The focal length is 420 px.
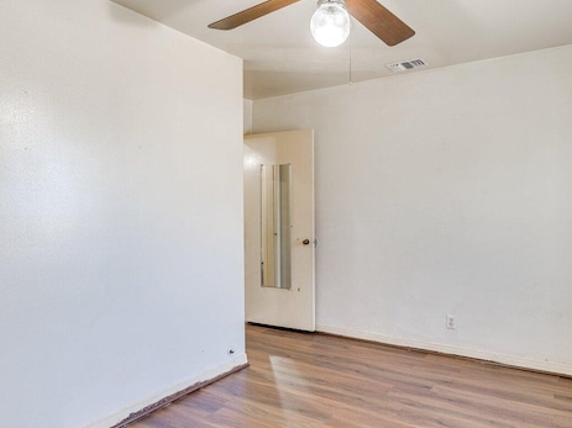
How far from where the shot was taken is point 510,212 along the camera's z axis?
10.7 ft

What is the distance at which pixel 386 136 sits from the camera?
390cm

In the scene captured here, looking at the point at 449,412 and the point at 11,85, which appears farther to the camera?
the point at 449,412

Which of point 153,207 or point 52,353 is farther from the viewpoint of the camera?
point 153,207

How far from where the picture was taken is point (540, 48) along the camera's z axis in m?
3.09

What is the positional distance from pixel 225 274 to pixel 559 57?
9.90 ft

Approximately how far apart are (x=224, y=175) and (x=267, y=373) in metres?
1.57

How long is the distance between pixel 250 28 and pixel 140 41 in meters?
0.70

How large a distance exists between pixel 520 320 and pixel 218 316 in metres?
2.36

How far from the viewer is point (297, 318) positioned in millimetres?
4374

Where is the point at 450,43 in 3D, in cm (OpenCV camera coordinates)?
(120, -125, 303)

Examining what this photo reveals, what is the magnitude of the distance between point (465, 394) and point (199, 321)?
1932 millimetres

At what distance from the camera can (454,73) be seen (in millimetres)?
3514

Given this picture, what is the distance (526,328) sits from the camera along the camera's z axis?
10.5 feet

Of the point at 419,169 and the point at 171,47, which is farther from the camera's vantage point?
the point at 419,169

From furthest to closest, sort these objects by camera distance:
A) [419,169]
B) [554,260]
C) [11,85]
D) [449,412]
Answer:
[419,169] → [554,260] → [449,412] → [11,85]

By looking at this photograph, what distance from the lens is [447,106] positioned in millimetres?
3558

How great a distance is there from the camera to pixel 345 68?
3.64 metres

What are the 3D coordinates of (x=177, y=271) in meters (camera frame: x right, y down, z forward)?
(-0.75, 0.40, 2.99)

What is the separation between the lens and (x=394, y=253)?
12.7 feet

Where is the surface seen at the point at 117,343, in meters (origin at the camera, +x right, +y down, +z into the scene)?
(-1.00, 0.78, 2.63)

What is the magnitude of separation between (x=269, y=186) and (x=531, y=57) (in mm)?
2659

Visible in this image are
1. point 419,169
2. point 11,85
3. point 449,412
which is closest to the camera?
point 11,85
